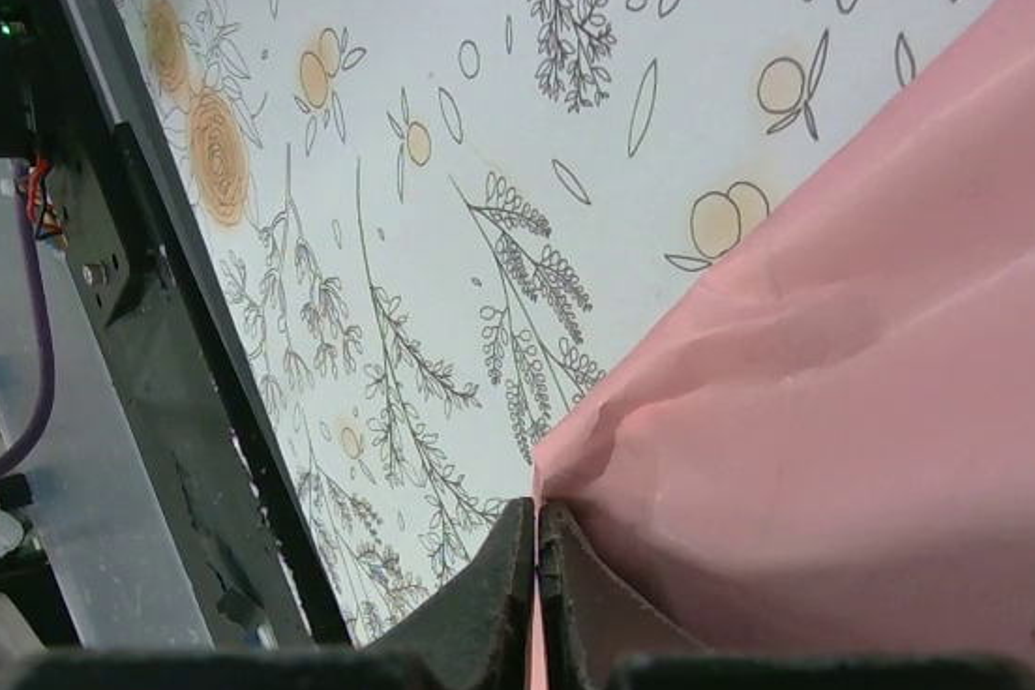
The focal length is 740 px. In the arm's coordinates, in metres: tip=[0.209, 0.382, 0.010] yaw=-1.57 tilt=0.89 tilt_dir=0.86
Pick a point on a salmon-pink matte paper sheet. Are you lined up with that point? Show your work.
Salmon-pink matte paper sheet: pixel (876, 443)
Where the gripper would land if lowered vertically: (546, 513)
Error right in the picture ≈ 0.063 m
Error up in the picture ≈ 0.033 m
Picture right, in the arm's axes = (cos(yaw), sin(yaw)) = (cos(-1.57), sin(-1.57)) = (0.001, -1.000)
Picture up, in the arm's axes = (-sin(yaw), cos(yaw)) = (1.000, 0.001)
Move = error right × picture right + error up × picture up = 0.063 × (0.001, -1.000) + 0.033 × (1.000, 0.001) = (0.033, -0.063) m
Target = tip + move = (0.209, 0.382) + (0.033, -0.063) = (0.242, 0.319) m
Length of the move = √(0.033² + (-0.063)²) = 0.071 m
Lined up (within 0.02 m)? 0.071 ≥ 0.02, so no
